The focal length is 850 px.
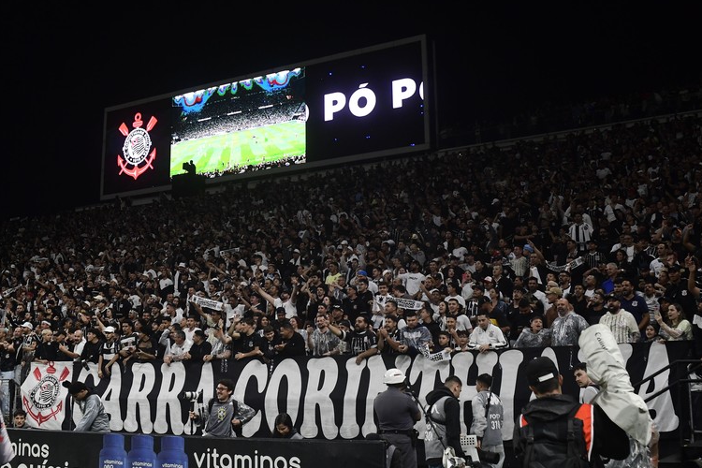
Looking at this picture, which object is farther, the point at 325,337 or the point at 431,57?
the point at 431,57

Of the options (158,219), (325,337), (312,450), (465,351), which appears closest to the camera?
(312,450)

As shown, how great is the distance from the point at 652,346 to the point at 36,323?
655 inches

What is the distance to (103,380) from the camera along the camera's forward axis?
51.8 ft

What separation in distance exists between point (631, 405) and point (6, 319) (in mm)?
21224

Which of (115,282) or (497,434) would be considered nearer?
(497,434)

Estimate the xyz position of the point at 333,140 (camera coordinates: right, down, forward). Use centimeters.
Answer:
(-54, -293, 2662)

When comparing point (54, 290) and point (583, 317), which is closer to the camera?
point (583, 317)

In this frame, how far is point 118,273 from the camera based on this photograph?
24.7 m

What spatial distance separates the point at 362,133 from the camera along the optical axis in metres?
26.1

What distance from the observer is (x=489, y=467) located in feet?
33.3

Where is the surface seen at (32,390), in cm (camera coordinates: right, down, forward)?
(-618, 304, 1650)

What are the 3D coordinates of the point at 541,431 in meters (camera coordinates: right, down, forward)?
(1.16, 1.20, 5.24)

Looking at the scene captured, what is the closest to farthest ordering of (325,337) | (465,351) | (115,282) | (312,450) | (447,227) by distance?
(312,450), (465,351), (325,337), (447,227), (115,282)

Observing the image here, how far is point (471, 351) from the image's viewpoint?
12046mm

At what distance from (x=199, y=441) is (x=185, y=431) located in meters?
4.27

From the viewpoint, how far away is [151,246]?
2583cm

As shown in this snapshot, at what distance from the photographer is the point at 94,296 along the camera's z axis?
22.3 metres

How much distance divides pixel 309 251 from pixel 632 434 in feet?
52.1

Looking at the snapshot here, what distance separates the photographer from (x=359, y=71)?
26465mm

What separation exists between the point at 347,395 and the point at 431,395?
305 cm

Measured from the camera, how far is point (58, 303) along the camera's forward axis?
22.9 m

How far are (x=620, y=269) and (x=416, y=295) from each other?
3.50 metres
